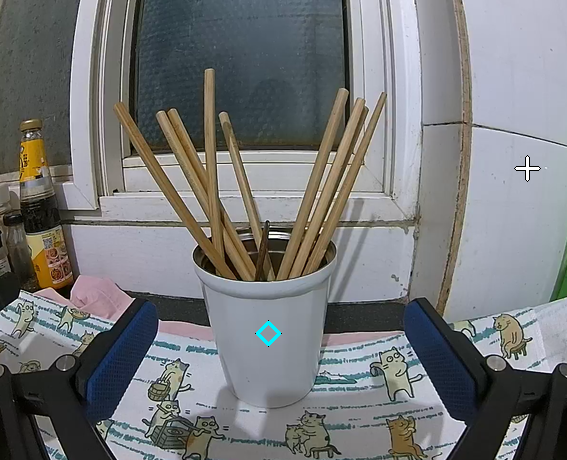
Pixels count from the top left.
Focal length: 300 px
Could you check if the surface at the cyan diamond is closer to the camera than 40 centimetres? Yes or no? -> Yes
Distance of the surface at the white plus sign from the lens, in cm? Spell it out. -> Twenty-one centimetres
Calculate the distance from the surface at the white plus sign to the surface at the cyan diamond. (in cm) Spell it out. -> Twenty-seven centimetres
